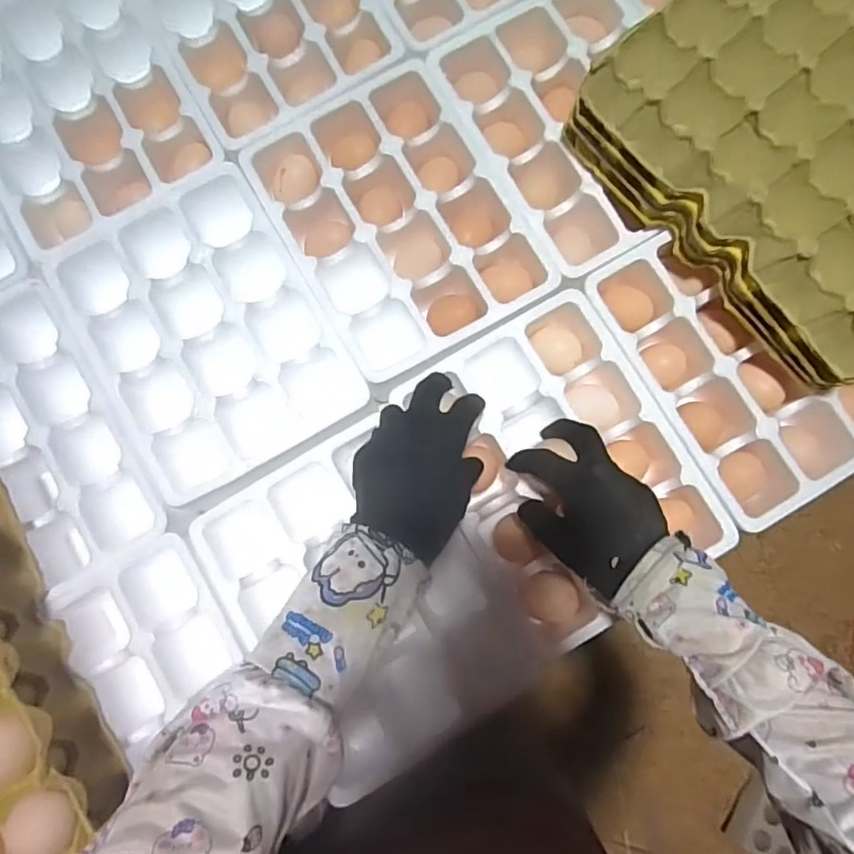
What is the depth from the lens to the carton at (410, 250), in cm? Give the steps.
Opposite edges: (329, 101), (472, 336)
Actual span across the view: about 23.9 cm
Span in the image = sqrt((472 - 329)^2 + (336 - 101)^2) = 275 px
Focal length: about 570 px
Depth = focal length * actual span / span in the image = 570 * 23.9 / 275 = 49.5 cm
